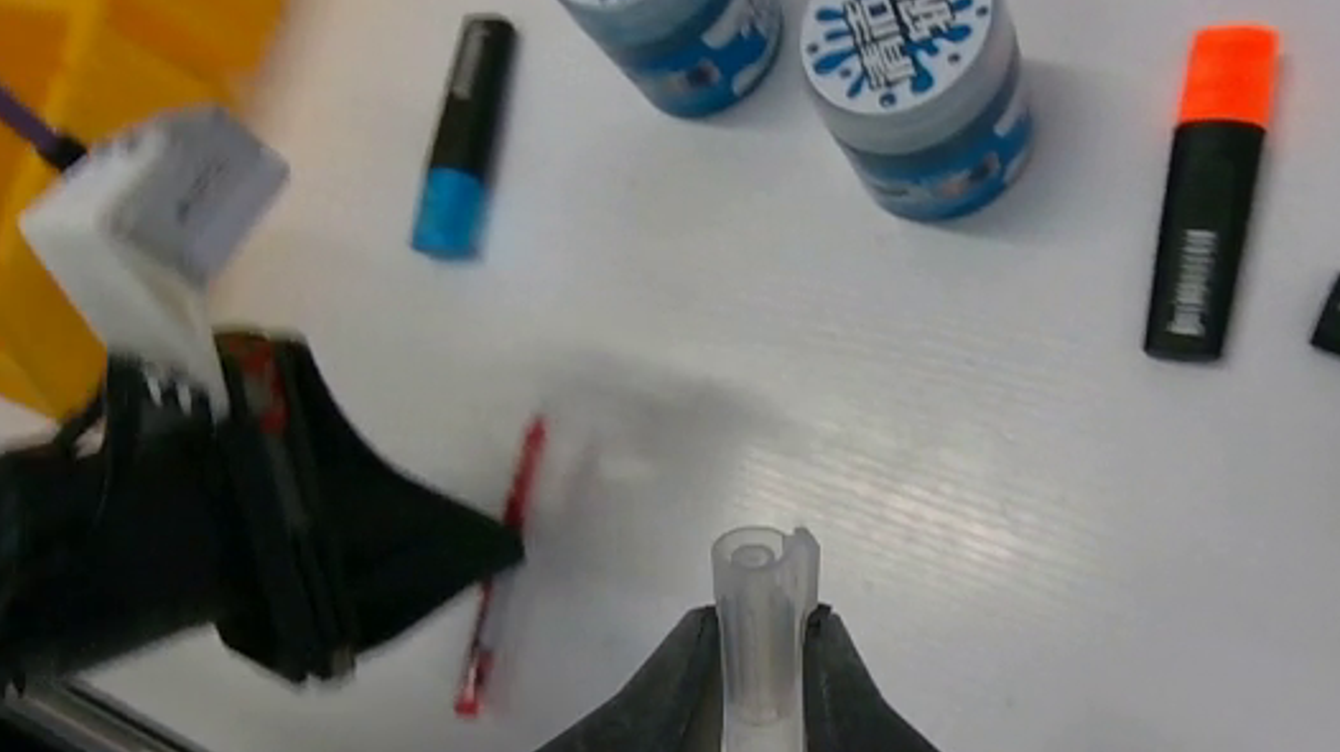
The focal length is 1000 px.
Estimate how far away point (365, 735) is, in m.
0.399
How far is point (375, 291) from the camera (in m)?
0.433
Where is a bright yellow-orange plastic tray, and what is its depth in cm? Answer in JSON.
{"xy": [113, 11], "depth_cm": 41.4}
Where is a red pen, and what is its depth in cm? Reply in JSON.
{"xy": [492, 597], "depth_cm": 38.8}
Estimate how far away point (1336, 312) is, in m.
0.291
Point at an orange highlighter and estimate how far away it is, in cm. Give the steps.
Location: (1229, 87)
Edge pixels: (1180, 359), (1240, 26)
Size in the image = √((1240 - 1180)² + (359 - 26)²) = 338 px
Physical size ≈ 10.8 cm
Depth = focal length · physical size / size in the image = 1000 · 10.8 / 338 = 32.0 cm
